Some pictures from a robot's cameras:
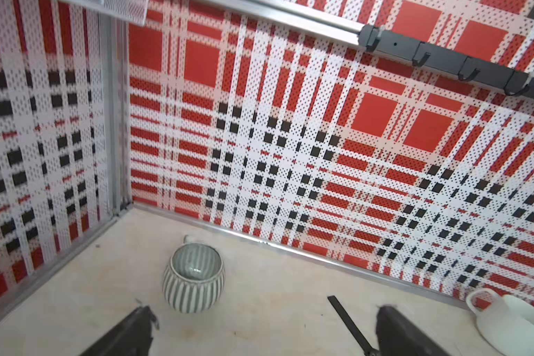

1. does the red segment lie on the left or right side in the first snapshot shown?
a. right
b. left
a
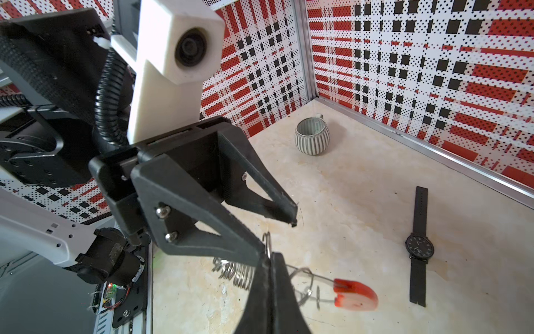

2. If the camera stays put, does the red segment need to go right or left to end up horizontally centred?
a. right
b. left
b
